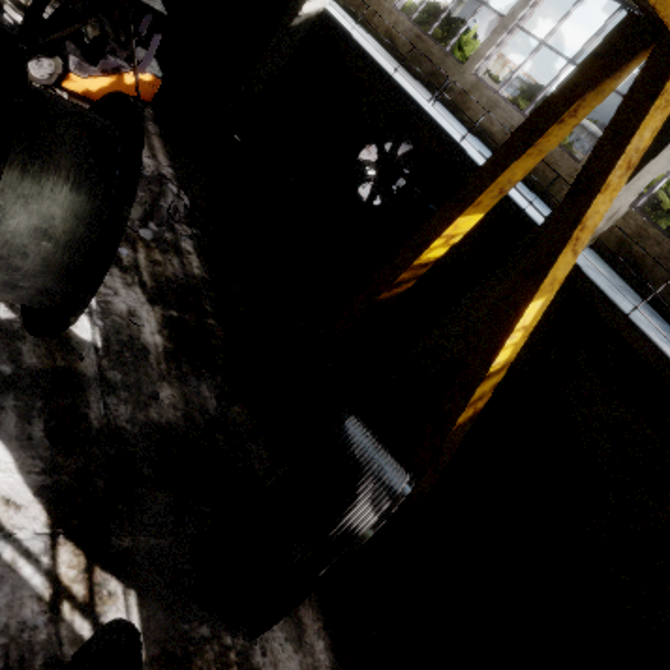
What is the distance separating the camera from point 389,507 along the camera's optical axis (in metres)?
5.34

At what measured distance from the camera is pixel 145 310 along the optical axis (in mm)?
8239

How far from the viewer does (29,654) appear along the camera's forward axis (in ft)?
15.4

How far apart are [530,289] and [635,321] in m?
1.79

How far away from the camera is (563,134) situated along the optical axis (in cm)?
660

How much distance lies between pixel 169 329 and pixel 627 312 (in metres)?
5.94

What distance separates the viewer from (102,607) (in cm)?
530

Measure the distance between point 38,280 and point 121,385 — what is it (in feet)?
10.4

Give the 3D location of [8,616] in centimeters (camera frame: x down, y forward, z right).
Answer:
(213, 476, -253)

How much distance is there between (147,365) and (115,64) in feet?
22.4

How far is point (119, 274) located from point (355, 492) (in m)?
4.98

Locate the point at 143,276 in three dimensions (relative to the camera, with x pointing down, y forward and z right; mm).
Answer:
(-902, 8721, -2874)

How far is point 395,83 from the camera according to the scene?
11.3 metres

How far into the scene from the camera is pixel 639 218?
10133mm

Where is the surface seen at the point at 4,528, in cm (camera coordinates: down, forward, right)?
(161, 513, -281)

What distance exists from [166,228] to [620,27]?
723 centimetres

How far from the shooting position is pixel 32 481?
556 cm

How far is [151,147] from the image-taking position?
38.8ft
